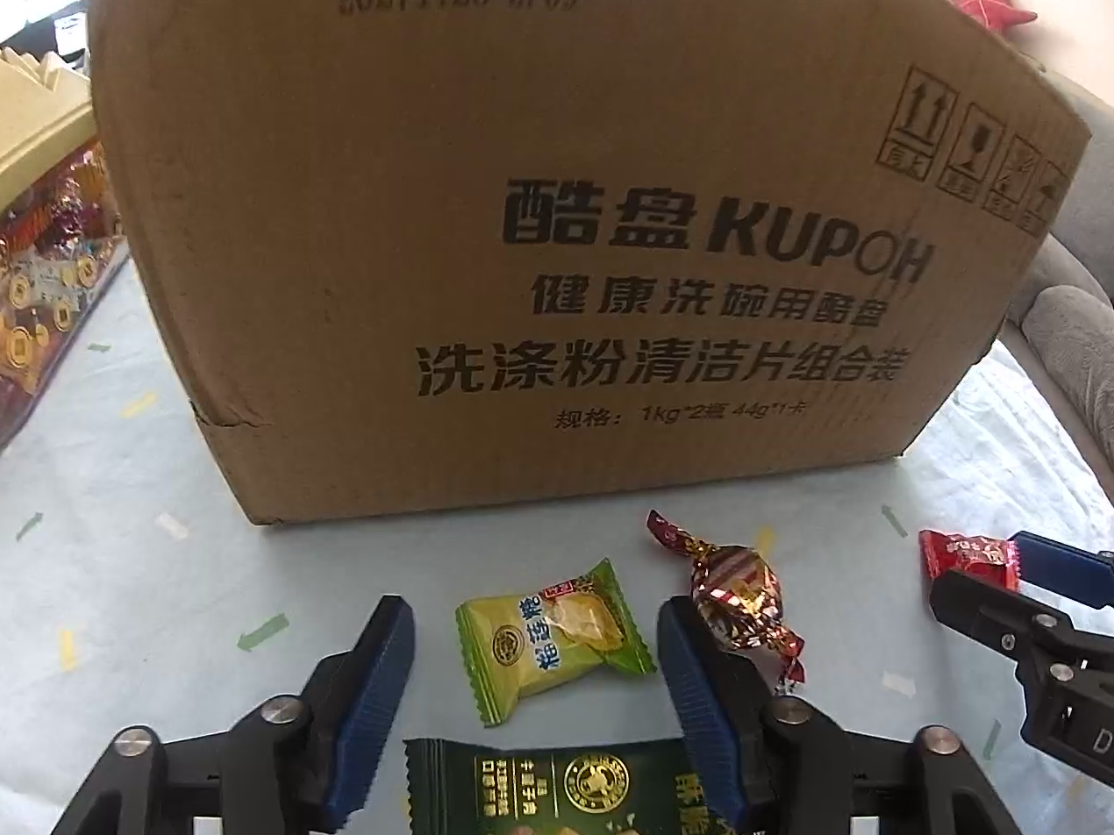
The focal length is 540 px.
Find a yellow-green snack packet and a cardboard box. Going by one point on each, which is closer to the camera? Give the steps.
Yellow-green snack packet: at (533, 642), depth ≈ 11.7 cm
Cardboard box: at (504, 187), depth ≈ 7.6 cm
Depths: 7.6 < 11.7
Closer: cardboard box
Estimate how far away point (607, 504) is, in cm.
15.5
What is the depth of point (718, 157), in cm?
7.5
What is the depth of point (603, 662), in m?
0.12
